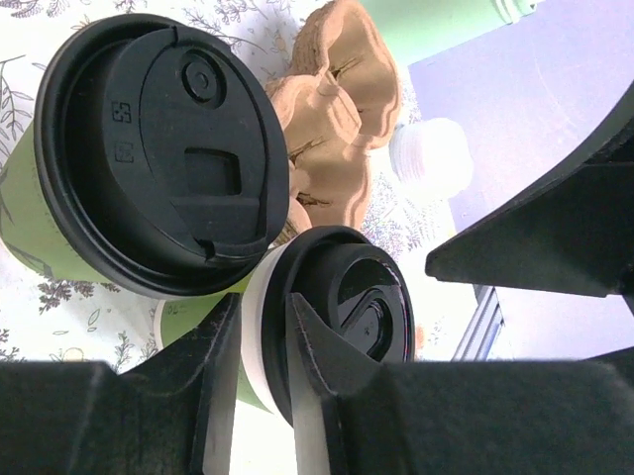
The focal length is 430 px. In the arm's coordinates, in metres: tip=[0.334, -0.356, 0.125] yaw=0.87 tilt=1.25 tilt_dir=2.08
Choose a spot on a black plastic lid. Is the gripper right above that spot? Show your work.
Black plastic lid: at (161, 143)
Going straight down, the gripper lands at: (250, 297)
Gap right in the picture ≈ -0.051 m
Gap up in the picture ≈ 0.037 m
Picture right, in the arm's axes = (cos(yaw), sin(yaw)) = (cos(0.87), sin(0.87)) = (0.645, 0.764)
Picture up, in the arm's axes = (-sin(yaw), cos(yaw)) = (-0.764, 0.645)
Move = gap right × picture right + gap up × picture up = -0.051 × (0.645, 0.764) + 0.037 × (-0.764, 0.645) = (-0.061, -0.015) m
Target = tip + move = (0.334, -0.356) + (-0.061, -0.015) = (0.273, -0.371) m
Length of the move = √((-0.061)² + (-0.015)²) = 0.063 m
Lined up (within 0.02 m)? 0.063 ≥ 0.02, so no
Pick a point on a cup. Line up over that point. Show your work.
Cup: at (424, 27)
Going straight down, the gripper lands at: (250, 297)
Gap right in the picture ≈ 0.259 m
Gap up in the picture ≈ 0.287 m
Picture right, in the arm's axes = (cos(yaw), sin(yaw)) = (cos(0.87), sin(0.87)) = (0.645, 0.764)
Picture up, in the arm's axes = (-sin(yaw), cos(yaw)) = (-0.764, 0.645)
Move = gap right × picture right + gap up × picture up = 0.259 × (0.645, 0.764) + 0.287 × (-0.764, 0.645) = (-0.052, 0.383) m
Target = tip + move = (0.334, -0.356) + (-0.052, 0.383) = (0.282, 0.027) m
Length of the move = √((-0.052)² + 0.383²) = 0.387 m
Already lined up (within 0.02 m)? 0.387 ≥ 0.02, so no
